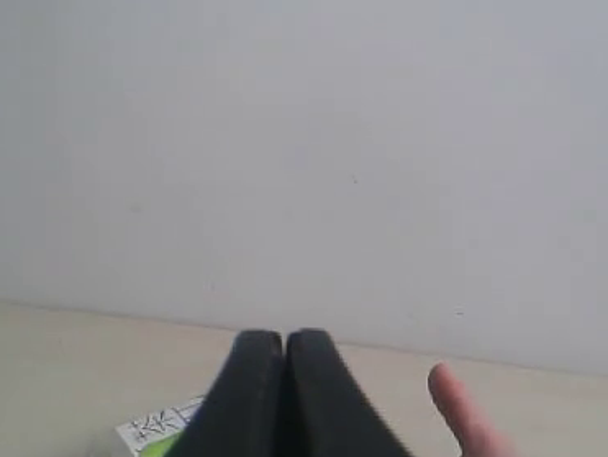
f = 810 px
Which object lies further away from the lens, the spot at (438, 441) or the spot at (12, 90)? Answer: the spot at (12, 90)
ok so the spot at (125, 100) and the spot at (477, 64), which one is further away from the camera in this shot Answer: the spot at (125, 100)
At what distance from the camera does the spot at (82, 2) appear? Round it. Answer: 0.77 m
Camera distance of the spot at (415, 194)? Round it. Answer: 0.72 m
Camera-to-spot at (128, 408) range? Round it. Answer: 0.71 m
